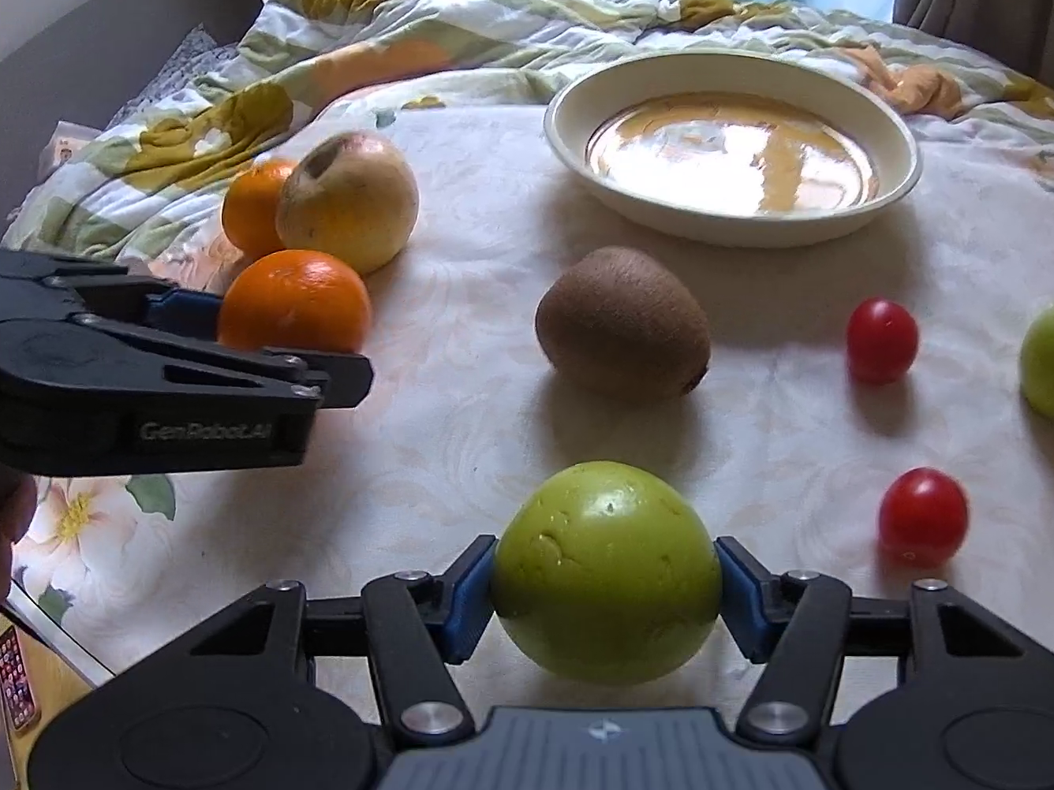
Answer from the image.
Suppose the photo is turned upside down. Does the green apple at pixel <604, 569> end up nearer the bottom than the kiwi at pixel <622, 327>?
no

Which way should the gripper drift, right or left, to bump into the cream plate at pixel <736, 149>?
right

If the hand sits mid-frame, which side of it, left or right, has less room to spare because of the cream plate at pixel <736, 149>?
right

